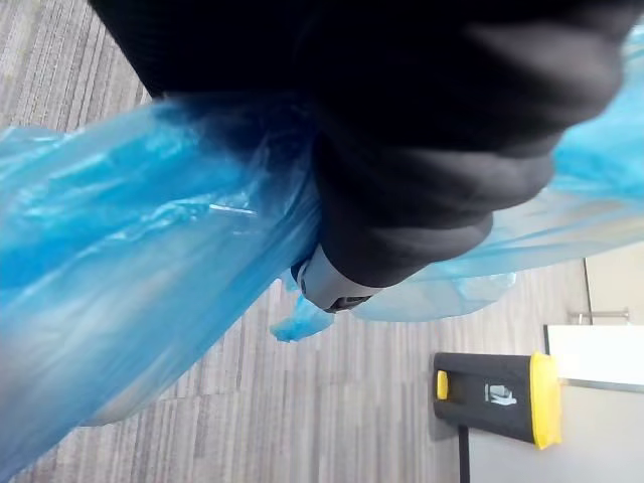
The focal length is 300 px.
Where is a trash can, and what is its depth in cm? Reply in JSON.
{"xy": [501, 394], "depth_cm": 125.2}
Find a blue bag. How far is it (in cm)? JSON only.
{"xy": [151, 220], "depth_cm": 8.6}
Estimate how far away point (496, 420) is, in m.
1.244
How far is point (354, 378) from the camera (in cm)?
101.6
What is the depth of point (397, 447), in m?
1.127
